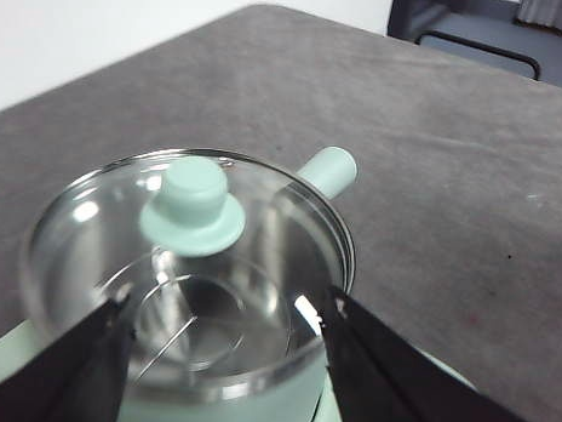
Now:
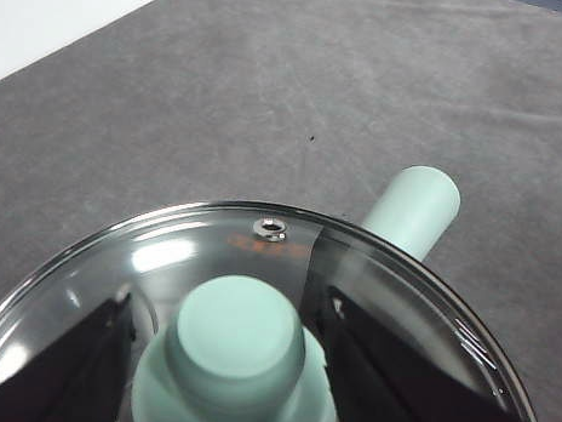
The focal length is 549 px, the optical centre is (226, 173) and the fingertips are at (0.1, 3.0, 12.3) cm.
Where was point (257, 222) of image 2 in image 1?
[217, 159]
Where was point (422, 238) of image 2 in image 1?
[326, 187]
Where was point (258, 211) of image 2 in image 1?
[219, 155]
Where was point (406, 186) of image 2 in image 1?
[322, 156]
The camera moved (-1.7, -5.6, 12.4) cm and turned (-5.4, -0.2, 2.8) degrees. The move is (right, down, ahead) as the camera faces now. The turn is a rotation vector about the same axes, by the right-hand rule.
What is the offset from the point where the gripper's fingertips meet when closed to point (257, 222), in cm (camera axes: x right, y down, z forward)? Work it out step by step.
In image 1: (217, 159)
Lens distortion: small
With the camera's turn undone = (217, 159) rotated by (5.4, 0.2, -2.8) degrees = (217, 107)
Disparity in y = 107 - 222 = -115 px
Pixels from centre = 107 - 173 = -66 px
Depth = (focal length * move down - pixels from centre * move ahead) / disparity = (549 * (-5.6) - (-66) * 12.4) / (-115) = (-3074.4 - (-818.4)) / (-115) = -2256 / (-115) = 19.6 cm
Right of the camera = (x - centre x) * depth / focal length = (257 - 226) * 19.6 / 549 = 1.1 cm
Down from the camera = (y - centre y) * depth / focal length = (222 - 173) * 19.6 / 549 = 1.7 cm
Offset = (right, down, depth) - fingertips = (1.1, 1.7, 19.6) - (0.1, 3.0, 12.3) = (1.0, -1.3, 7.3) cm
Would closing now pinch that exact spot? no
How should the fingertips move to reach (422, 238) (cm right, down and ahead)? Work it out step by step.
In image 1: (326, 187)
Lens distortion: small
With the camera's turn undone = (326, 187) rotated by (5.4, 0.2, -2.8) degrees = (328, 130)
Disparity in y = 130 - 238 = -108 px
Pixels from centre = 130 - 173 = -43 px
Depth = (focal length * move down - pixels from centre * move ahead) / disparity = (549 * (-5.6) - (-43) * 12.4) / (-108) = (-3074.4 - (-533.2)) / (-108) = -2541.2 / (-108) = 23.5 cm
Right of the camera = (x - centre x) * depth / focal length = (422 - 226) * 23.5 / 549 = 8.4 cm
Down from the camera = (y - centre y) * depth / focal length = (238 - 173) * 23.5 / 549 = 2.8 cm
Offset = (right, down, depth) - fingertips = (8.4, 2.8, 23.5) - (0.1, 3.0, 12.3) = (8.3, -0.2, 11.2) cm
Would closing now pinch that exact spot? no
